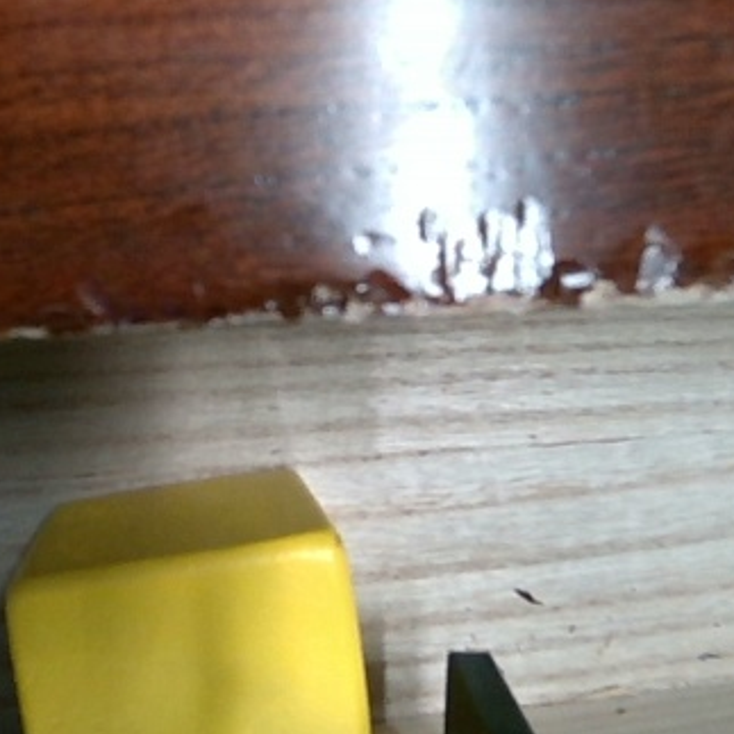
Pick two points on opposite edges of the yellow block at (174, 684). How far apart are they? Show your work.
Actual size ≈ 4.8 cm
Edges: (22, 709), (359, 654)
Apparent size = √((359 - 22)² + (709 - 654)²) = 341 px
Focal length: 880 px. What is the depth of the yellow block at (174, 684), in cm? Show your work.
Depth = focal length · actual size / apparent size = 880 · 4.8 / 341 = 12.4 cm
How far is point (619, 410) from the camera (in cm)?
17.9
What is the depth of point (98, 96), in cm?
8.1
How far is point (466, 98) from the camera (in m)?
0.084
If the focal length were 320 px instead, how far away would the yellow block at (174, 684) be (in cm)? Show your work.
Depth = focal length · actual size / apparent size = 320 · 4.8 / 341 = 4.5 cm
